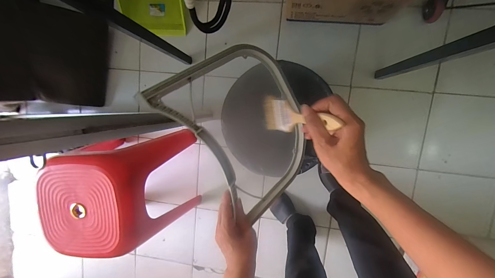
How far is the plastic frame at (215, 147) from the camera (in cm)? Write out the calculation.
Edge pixels: (142, 91), (257, 221)
Real size ~ 34.7 cm
Size in the image = sqrt((257 - 142)**2 + (221 - 91)**2) = 174 px
Focal length ~ 230 px
Depth = focal length * real size / size in the image = 230 * 34.7 / 174 = 45.9 cm
